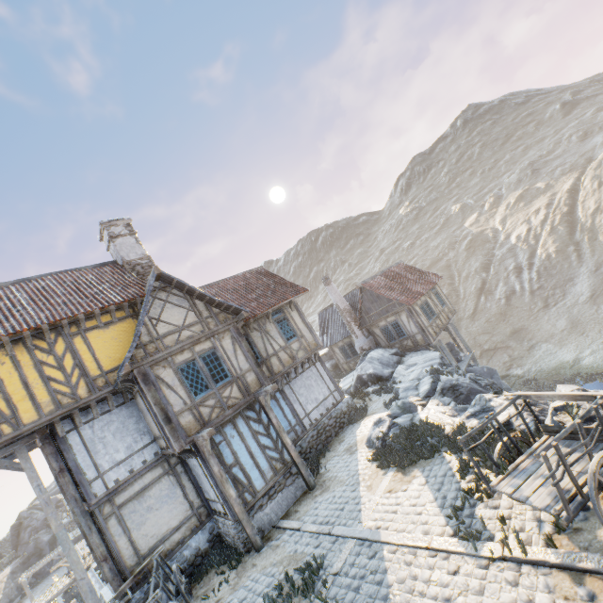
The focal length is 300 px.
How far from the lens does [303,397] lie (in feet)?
49.2

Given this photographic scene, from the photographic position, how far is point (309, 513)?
9.90 m

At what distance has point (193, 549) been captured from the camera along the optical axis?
10508 millimetres

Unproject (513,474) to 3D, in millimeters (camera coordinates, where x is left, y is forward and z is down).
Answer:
(-3914, 5555, 3185)

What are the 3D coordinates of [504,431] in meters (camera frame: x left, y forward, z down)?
(-4.05, 6.02, 2.60)

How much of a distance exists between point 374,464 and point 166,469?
7.64 meters

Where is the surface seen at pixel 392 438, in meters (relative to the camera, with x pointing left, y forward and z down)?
(-3.09, 10.24, 4.66)

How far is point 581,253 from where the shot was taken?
34.9m

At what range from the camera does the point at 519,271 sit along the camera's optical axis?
40.2 m

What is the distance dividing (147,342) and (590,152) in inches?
2739

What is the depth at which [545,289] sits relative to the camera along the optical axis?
1396 inches

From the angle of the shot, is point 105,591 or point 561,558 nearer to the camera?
point 561,558

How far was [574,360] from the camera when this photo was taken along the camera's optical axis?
1040 inches

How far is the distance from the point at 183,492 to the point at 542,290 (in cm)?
4177

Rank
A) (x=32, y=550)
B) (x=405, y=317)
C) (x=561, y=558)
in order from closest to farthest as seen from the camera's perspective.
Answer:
(x=561, y=558), (x=405, y=317), (x=32, y=550)

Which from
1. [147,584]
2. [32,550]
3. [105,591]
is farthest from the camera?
[32,550]

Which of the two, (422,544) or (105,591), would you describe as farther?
(105,591)

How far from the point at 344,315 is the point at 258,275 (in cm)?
860

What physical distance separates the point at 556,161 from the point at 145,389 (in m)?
74.0

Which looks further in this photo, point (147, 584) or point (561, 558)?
point (147, 584)

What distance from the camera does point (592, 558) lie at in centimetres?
445

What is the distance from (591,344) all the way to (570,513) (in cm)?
3110

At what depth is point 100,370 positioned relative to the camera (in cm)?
1088
